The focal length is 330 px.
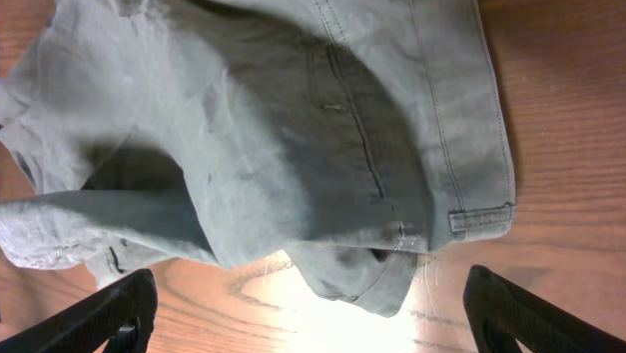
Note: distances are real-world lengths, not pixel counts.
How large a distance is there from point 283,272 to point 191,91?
180mm

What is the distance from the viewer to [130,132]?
0.320 m

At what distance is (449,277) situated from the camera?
9.88 inches

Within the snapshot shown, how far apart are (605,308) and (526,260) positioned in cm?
5.4

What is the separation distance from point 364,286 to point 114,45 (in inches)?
11.29

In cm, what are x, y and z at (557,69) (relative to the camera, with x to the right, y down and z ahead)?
(15.8, -6.9, 21.0)

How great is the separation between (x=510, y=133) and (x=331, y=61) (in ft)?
0.441

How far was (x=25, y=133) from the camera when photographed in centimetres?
35.4

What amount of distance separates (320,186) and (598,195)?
0.189 metres

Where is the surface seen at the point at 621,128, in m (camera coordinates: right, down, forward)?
(0.192, -0.030, 0.204)

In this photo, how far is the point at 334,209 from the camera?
15.7cm

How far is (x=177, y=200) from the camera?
0.295 meters

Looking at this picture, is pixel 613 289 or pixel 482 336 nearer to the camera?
pixel 482 336

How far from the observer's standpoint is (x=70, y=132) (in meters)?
0.327

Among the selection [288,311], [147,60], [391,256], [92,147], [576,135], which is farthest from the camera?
[92,147]

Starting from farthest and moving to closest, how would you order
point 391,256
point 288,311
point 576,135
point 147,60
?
point 288,311
point 147,60
point 576,135
point 391,256

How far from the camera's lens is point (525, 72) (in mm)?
216

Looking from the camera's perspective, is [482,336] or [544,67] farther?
[544,67]

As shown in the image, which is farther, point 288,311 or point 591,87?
point 288,311

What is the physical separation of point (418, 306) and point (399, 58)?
0.628 ft

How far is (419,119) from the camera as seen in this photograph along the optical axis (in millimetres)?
220

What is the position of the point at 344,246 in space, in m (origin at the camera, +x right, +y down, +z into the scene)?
(0.016, 0.036, 0.166)

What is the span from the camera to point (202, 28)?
0.739ft
